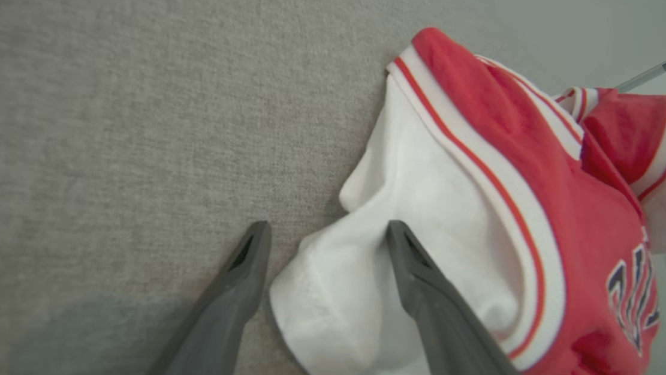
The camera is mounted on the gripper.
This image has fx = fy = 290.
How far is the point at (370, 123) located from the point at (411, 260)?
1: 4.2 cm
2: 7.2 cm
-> 2
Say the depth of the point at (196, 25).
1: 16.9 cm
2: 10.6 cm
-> 2
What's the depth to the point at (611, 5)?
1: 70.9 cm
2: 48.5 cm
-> 1
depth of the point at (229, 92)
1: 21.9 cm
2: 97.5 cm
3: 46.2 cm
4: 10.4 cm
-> 4
